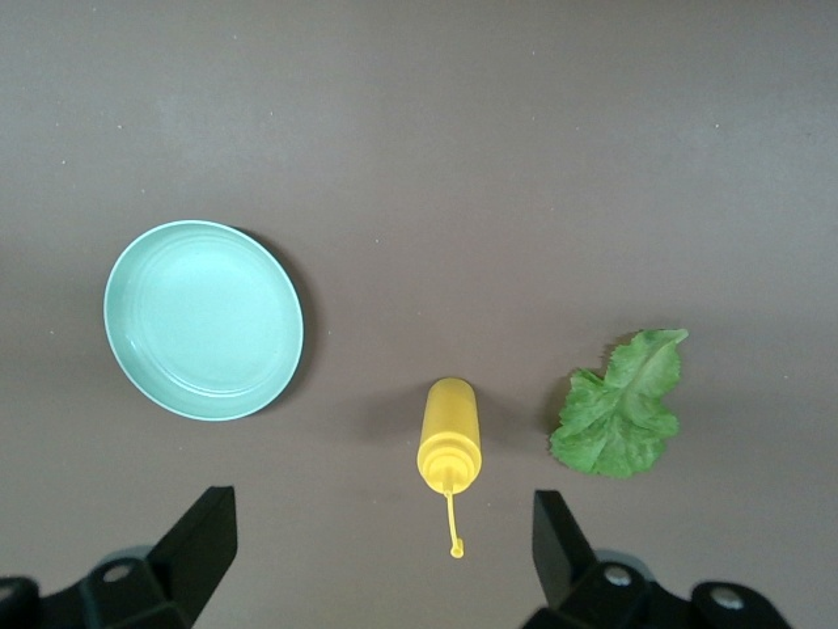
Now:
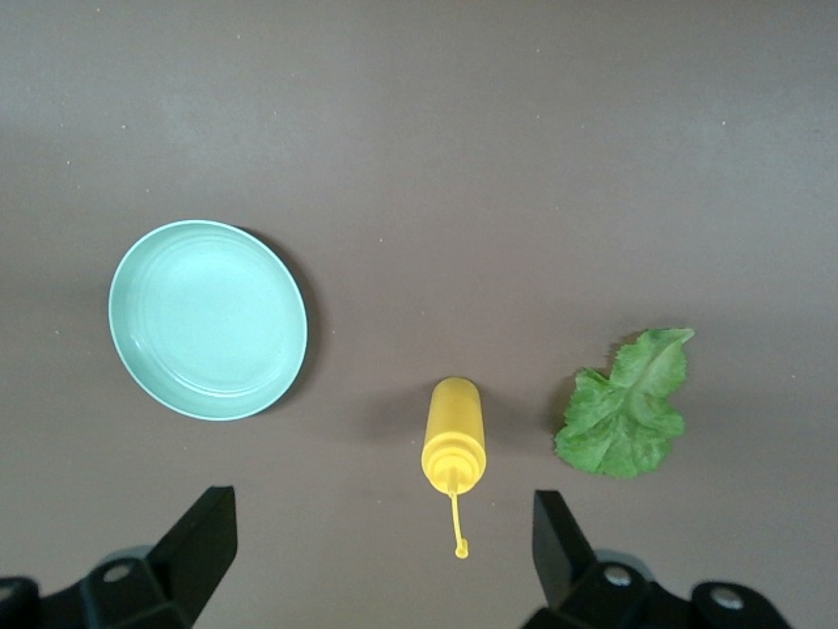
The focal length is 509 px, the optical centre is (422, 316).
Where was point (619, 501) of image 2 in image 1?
[614, 500]
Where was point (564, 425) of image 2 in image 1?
[559, 425]
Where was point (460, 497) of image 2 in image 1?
[455, 496]
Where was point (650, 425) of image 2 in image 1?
[644, 425]
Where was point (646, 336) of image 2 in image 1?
[640, 336]
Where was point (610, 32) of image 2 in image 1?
[605, 34]
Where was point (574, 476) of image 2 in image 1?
[569, 476]
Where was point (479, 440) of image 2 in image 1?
[475, 440]
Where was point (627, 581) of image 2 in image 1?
on the gripper
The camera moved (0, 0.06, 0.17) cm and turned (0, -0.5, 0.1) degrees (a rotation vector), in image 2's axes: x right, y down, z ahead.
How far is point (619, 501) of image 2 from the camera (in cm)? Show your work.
In image 1: (614, 500)
Lens distortion: small
With the camera's turn undone = (614, 500) rotated by (0, 0.5, -0.1) degrees = (619, 500)
Disparity in y = 500 − 501 = -1 px, too small to triangulate
Depth by eye ≈ 51.7 cm
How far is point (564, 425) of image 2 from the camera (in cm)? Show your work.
In image 1: (559, 425)
Lens distortion: small
With the camera's turn undone = (559, 425) rotated by (0, 0.5, -0.1) degrees = (564, 425)
Disparity in x = 564 − 564 = 0 px, too small to triangulate
Depth by eye ≈ 50.2 cm
